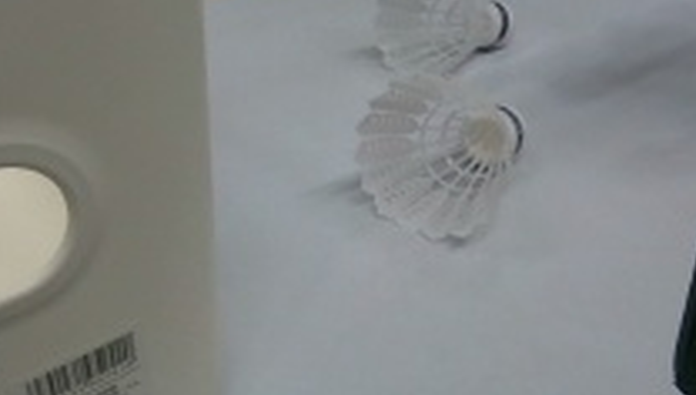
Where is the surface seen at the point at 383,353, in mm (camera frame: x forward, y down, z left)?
(235, 50, -11)

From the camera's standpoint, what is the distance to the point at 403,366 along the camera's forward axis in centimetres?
23.1

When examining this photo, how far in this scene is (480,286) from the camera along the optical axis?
0.869 ft

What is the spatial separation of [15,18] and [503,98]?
1.028 ft

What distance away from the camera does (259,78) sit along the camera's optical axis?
0.403 metres

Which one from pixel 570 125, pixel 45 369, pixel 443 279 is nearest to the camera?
pixel 45 369

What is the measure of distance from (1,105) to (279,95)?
28.1cm

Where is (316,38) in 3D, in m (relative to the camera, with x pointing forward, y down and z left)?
(0.453, -0.098, 0.021)

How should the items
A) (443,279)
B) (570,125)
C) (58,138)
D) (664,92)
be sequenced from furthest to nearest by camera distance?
(664,92) → (570,125) → (443,279) → (58,138)

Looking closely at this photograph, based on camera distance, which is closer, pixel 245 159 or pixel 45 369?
pixel 45 369

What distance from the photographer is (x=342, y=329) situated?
0.797ft

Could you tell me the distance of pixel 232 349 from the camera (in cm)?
23.3

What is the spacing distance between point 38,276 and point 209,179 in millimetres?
47

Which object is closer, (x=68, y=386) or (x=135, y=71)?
(x=135, y=71)

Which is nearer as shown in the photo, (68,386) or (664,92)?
(68,386)

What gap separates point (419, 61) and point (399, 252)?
0.171 meters

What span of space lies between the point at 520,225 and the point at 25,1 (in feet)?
0.746

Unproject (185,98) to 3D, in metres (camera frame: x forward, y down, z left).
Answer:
(0.142, -0.020, 0.032)

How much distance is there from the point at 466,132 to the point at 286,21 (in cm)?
21.2

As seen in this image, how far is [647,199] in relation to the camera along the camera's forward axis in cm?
31.7

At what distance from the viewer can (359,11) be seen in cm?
49.1

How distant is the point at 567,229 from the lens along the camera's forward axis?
0.297 m

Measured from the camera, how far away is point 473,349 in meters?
0.239
